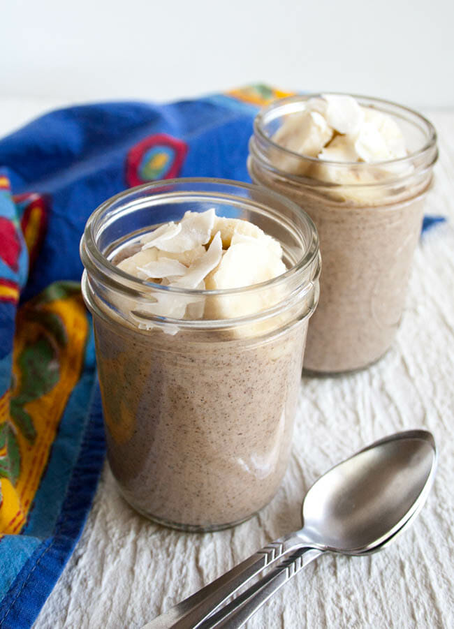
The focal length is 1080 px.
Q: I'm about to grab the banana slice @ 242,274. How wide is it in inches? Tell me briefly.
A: Close to 1.0 in.
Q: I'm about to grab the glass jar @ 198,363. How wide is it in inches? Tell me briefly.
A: Close to 2.5 in.
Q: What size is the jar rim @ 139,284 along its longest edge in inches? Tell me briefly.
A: Best guess, 2.8 in.
